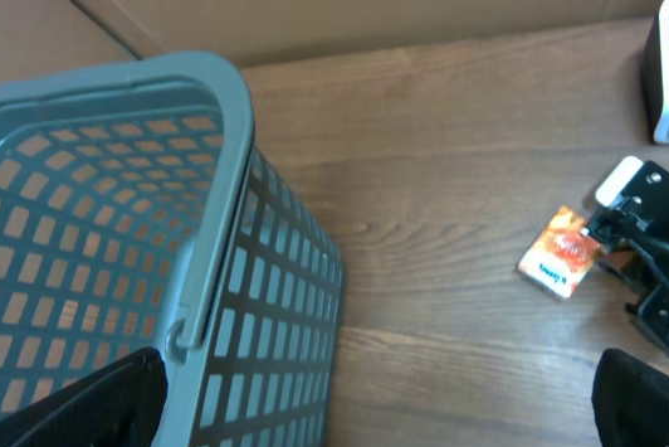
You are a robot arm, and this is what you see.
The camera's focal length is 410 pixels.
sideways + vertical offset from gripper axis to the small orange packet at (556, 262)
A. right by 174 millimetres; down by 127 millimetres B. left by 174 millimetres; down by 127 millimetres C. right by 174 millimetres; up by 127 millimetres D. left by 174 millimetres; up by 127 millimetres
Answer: A
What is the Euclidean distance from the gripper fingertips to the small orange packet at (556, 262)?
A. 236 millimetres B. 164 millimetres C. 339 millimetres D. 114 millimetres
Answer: C
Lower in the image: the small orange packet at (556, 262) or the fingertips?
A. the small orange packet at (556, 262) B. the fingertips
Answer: B
